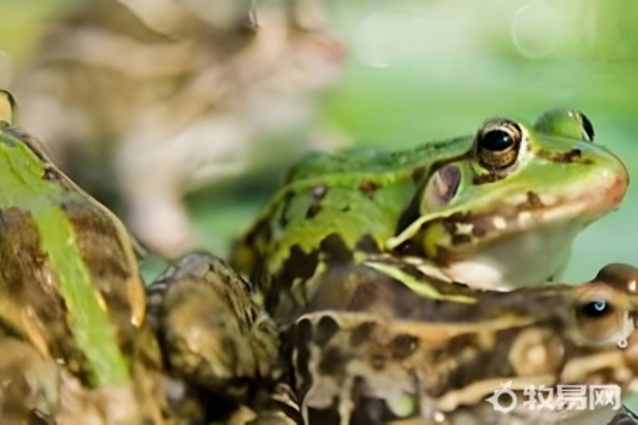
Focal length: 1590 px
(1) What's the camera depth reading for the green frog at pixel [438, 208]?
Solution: 26.7 centimetres
